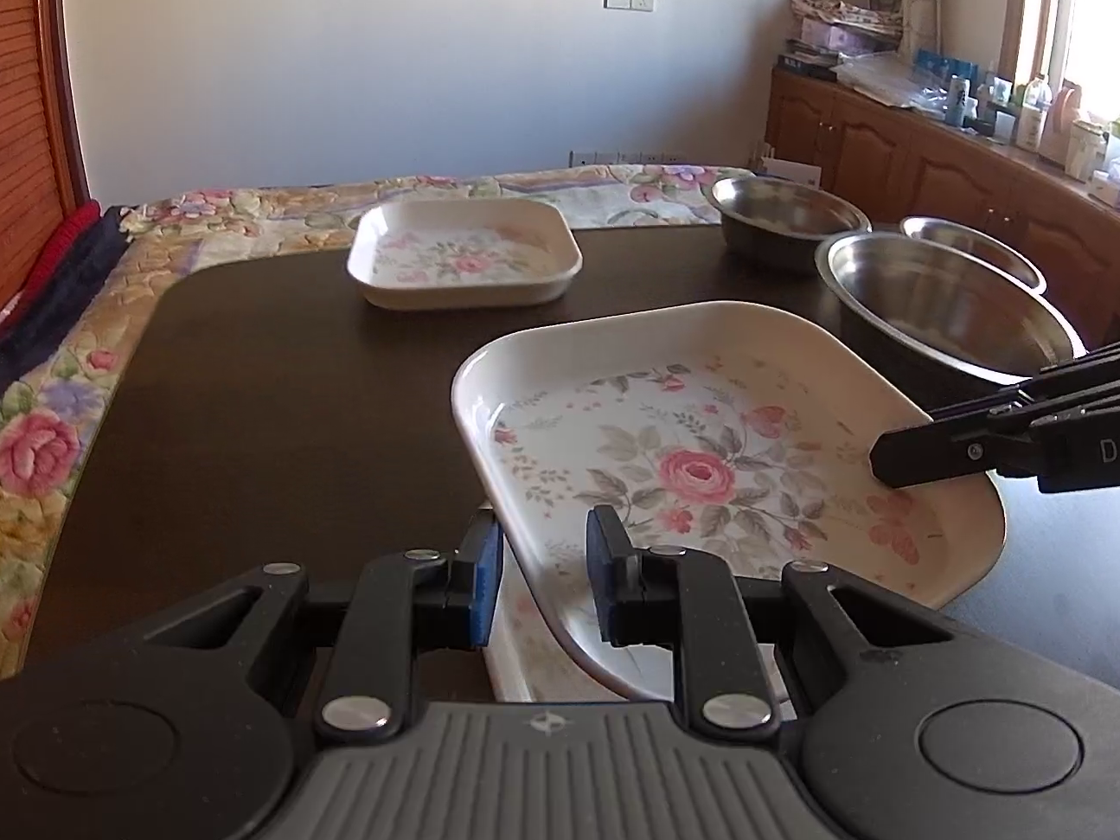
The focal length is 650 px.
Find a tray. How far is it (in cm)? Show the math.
Location: (494, 249)
Edges: (348, 257), (578, 249)
Apparent span = sqrt((578 - 348)^2 + (257 - 249)^2) = 230 px
True span ≈ 15.1 cm
Depth = focal length * true span / apparent span = 650 * 15.1 / 230 = 42.7 cm
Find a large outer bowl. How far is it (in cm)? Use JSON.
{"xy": [950, 327], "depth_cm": 36.7}
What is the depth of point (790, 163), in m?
2.026
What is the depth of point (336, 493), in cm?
25.6
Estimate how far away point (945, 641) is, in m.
0.069
